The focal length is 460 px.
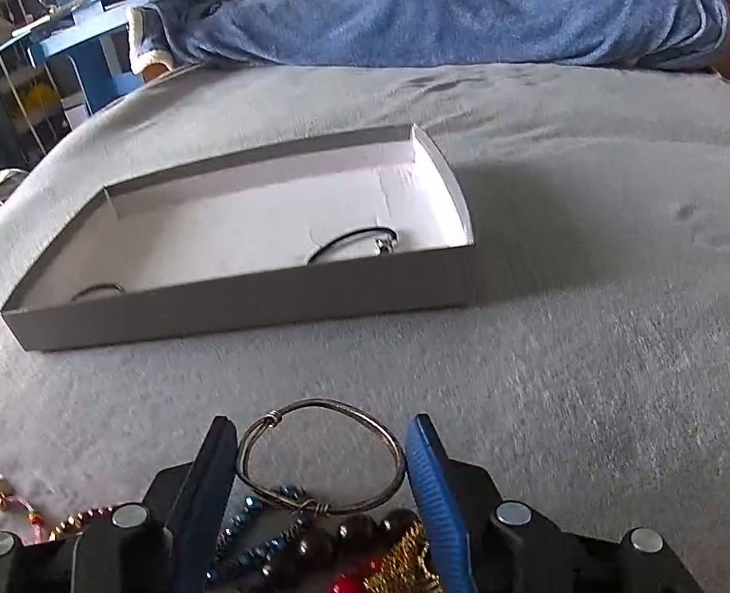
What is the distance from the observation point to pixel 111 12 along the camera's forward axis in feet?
3.800

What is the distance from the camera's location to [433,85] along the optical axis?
1.989 ft

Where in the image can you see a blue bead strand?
[248, 544]

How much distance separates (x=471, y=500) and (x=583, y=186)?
32.6cm

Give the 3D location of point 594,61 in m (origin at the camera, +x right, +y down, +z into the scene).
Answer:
(0.458, -0.458, 0.728)

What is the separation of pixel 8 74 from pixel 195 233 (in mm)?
2119

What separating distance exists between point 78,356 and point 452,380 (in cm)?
22.0

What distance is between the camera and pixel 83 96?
156.9 cm

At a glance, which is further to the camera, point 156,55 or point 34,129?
point 34,129

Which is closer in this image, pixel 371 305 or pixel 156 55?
pixel 371 305

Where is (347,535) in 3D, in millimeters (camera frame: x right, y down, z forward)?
(-5, 81, 142)

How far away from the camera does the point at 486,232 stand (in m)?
0.294

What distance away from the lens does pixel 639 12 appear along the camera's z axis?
0.639m

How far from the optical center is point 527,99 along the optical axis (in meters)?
0.540

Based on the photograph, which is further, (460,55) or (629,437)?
(460,55)

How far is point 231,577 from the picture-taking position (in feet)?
0.449

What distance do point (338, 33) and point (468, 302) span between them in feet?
2.806

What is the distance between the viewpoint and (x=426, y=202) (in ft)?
1.063

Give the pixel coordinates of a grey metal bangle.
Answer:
(323, 406)
